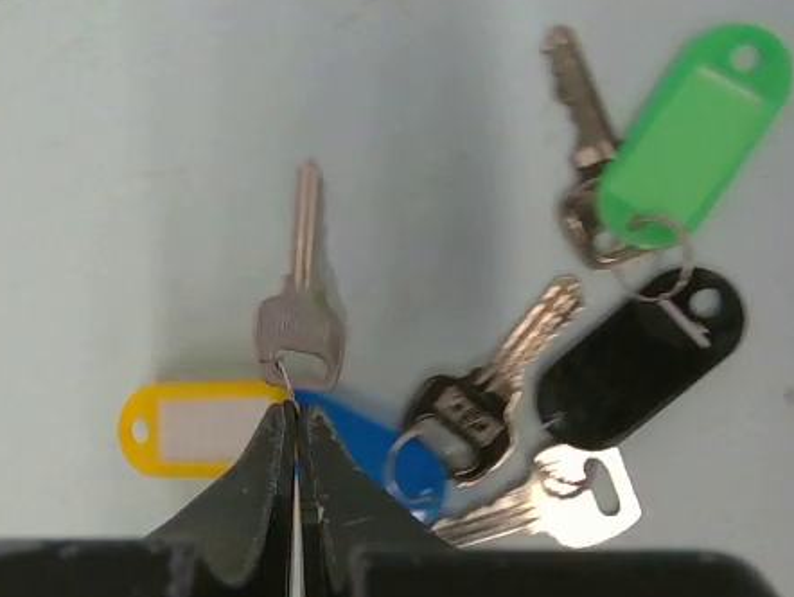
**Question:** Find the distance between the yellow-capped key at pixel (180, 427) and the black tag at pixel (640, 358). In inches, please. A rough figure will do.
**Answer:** 4 inches

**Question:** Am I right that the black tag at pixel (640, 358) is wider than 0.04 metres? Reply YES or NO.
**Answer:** NO

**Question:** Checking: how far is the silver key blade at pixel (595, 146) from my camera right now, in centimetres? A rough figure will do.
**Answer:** 16 centimetres

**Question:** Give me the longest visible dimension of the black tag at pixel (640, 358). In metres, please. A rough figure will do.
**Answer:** 0.05 metres

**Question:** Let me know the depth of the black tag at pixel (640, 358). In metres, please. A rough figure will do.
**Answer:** 0.16 metres

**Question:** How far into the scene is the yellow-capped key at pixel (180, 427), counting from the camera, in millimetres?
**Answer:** 170 millimetres

